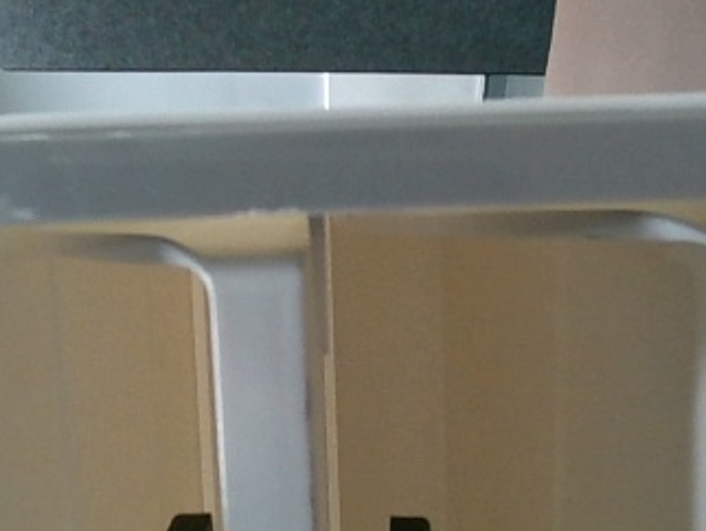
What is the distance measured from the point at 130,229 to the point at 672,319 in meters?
0.081

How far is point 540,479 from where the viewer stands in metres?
0.224

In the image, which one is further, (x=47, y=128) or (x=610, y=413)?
(x=610, y=413)

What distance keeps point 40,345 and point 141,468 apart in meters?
0.066

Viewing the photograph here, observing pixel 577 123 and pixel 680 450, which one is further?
pixel 680 450

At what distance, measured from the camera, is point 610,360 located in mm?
163

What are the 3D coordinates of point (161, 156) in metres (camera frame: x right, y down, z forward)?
(-0.022, -0.012, 0.097)

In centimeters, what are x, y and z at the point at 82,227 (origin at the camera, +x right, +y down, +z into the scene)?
(-3.4, -0.5, 10.6)

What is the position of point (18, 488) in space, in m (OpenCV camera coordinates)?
(-0.064, 0.043, 0.162)

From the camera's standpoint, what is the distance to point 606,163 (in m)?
0.099

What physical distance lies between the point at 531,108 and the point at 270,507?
59 millimetres

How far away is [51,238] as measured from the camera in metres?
0.110

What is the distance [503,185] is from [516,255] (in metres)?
0.146

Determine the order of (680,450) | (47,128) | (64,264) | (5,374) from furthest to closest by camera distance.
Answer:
(64,264) > (5,374) > (680,450) > (47,128)

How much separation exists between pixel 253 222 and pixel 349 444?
0.813ft

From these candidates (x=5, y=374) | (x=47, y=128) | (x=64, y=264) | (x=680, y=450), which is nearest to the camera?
(x=47, y=128)

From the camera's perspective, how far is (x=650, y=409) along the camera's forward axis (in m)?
0.141

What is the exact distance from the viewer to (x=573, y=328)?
0.616ft

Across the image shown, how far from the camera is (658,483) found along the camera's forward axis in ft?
0.452

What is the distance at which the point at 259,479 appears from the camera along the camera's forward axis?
0.353 feet

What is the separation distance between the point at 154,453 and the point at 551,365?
11.1 centimetres

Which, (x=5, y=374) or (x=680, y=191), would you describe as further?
(x=5, y=374)

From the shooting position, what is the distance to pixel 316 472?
0.367 ft
